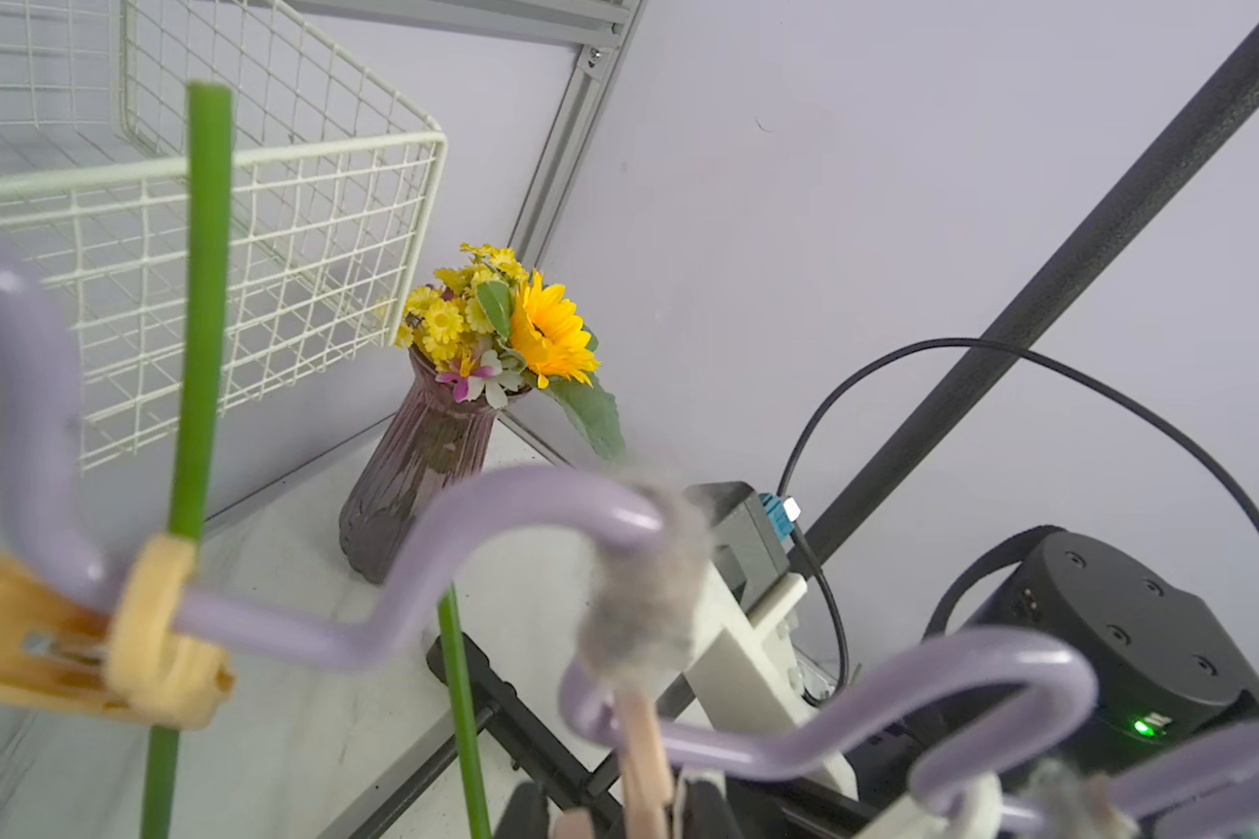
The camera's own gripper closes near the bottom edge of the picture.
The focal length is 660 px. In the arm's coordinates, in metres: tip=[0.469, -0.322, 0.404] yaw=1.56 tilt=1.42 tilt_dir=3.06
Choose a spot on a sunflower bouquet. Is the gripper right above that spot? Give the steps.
Sunflower bouquet: pixel (503, 338)
Where the gripper would land: (622, 820)
Gap right in the picture ≈ -0.026 m
Gap up in the picture ≈ 0.302 m
Picture right, in the arm's axes = (cos(yaw), sin(yaw)) = (cos(1.56), sin(1.56)) = (0.011, 1.000)
Picture up, in the arm's axes = (-sin(yaw), cos(yaw)) = (-1.000, 0.011)
Move = gap right · picture right + gap up · picture up = -0.026 · (0.011, 1.000) + 0.302 · (-1.000, 0.011) = (-0.302, -0.023) m
Target = tip + move = (0.469, -0.322) + (-0.302, -0.023) = (0.167, -0.345) m
Distance to move = √((-0.302)² + (-0.023)²) = 0.303 m
Lined up (within 0.02 m)? 0.303 ≥ 0.02, so no
